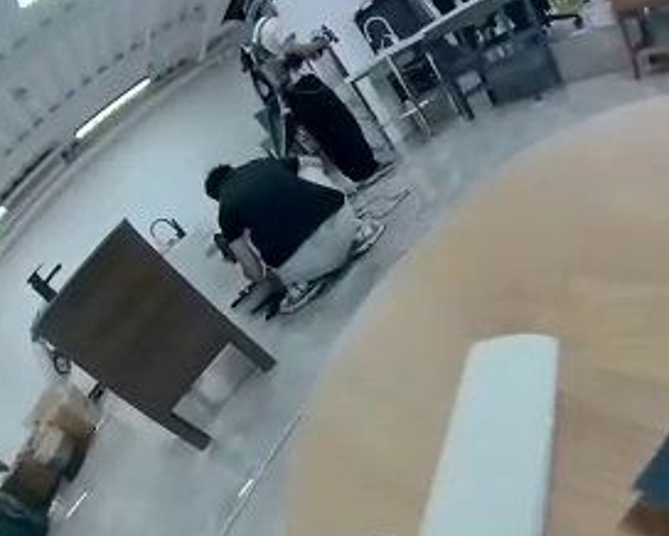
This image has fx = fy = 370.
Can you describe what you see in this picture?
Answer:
A tilted view of an indoor room with a grey floor shows a pale wooden surface with a long white object in front, while one person crouches and another stands among desks and other furniture.
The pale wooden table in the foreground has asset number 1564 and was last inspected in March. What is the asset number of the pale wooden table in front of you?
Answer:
The table's asset number is 1564.
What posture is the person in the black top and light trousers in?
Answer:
Crouching, bent forward
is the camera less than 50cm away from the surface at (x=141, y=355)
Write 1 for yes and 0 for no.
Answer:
0
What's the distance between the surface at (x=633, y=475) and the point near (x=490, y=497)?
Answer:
4.7cm.
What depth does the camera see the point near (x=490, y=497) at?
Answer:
8.3cm.
